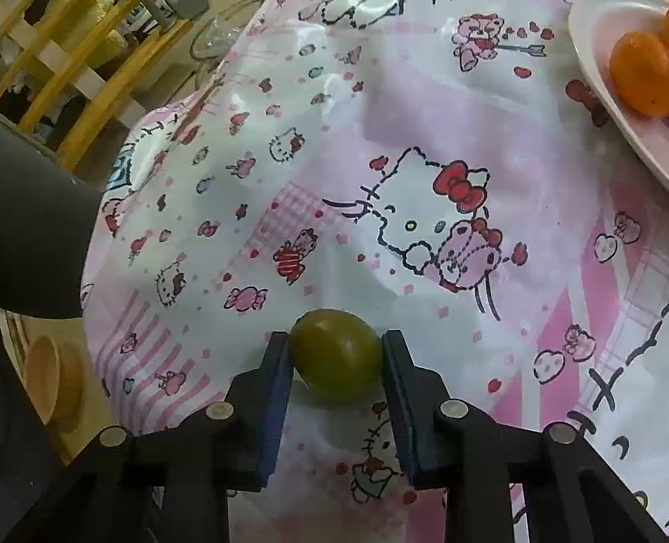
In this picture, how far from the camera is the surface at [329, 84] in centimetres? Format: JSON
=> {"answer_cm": 16.5}
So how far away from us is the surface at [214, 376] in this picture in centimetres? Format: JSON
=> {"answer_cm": 13.6}
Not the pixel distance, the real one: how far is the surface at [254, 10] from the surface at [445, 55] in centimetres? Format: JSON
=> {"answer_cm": 139.0}
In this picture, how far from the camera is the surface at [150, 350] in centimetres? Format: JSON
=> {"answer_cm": 14.7}
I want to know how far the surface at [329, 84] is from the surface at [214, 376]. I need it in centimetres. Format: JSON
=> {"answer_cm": 14.6}
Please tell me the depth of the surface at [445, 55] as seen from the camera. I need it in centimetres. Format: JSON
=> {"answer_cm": 15.2}
